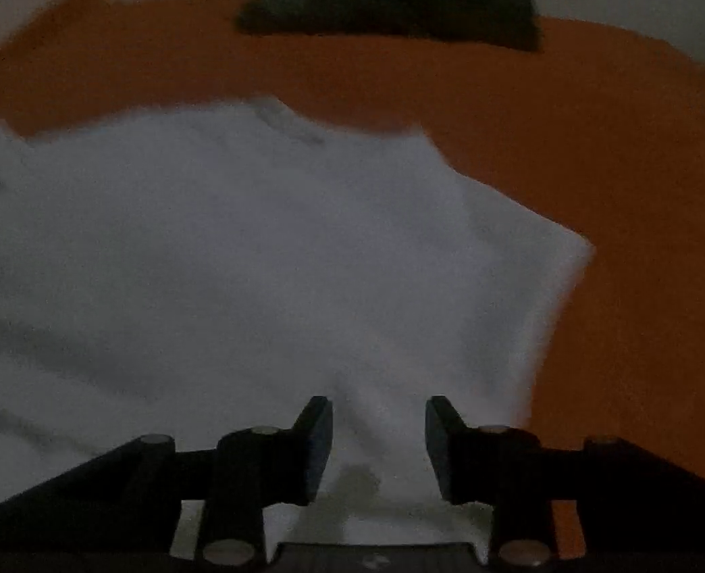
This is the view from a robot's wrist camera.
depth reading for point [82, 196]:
36.9 cm
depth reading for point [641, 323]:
26.4 cm
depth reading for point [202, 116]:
45.5 cm
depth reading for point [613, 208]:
34.7 cm
